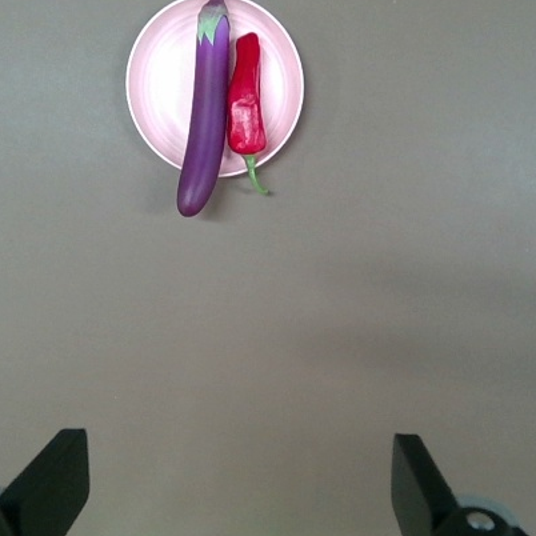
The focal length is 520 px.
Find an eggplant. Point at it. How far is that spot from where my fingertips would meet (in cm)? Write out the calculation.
Where the fingertips would meet: at (241, 463), depth: about 16.4 cm
Eggplant: at (206, 118), depth: about 54.6 cm
Ahead = object depth - fingertip depth = 54.6 - 16.4 = 38.2 cm
Right of the fingertips: about -6.1 cm
Down from the fingertips: about -22.1 cm
Distance = sqrt(ahead^2 + right^2 + down^2) = sqrt(38.2^2 + (-6.1)^2 + (-22.1)^2) = 44.6 cm
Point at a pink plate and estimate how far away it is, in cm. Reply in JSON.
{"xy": [154, 76], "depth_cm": 58.9}
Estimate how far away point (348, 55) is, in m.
0.598
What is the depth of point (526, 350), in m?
0.655
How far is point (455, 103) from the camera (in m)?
0.608
